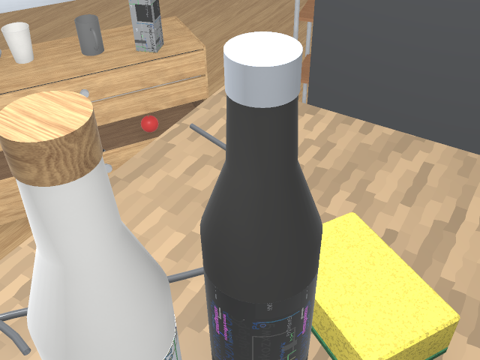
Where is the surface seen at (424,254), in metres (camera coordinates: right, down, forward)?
(0.149, 0.060, 0.423)

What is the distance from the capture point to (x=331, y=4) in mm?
806

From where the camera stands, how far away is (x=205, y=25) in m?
3.015

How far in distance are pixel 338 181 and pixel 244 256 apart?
280 mm

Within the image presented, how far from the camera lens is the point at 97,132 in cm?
17.0

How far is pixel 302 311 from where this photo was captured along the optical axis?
266 mm

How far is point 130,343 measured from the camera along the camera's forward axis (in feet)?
0.669

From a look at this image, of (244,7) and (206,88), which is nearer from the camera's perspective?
(206,88)

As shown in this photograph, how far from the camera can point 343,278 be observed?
0.356 metres

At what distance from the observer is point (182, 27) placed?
1.835 m

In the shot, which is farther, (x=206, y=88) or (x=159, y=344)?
(x=206, y=88)

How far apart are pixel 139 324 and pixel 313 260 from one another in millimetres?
88

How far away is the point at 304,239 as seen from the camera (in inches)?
9.31

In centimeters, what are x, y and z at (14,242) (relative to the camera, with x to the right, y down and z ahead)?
(-73.3, 20.4, 170.4)

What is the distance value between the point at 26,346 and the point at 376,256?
25.0cm

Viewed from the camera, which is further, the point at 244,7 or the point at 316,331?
the point at 244,7

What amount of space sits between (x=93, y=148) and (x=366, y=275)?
244 mm
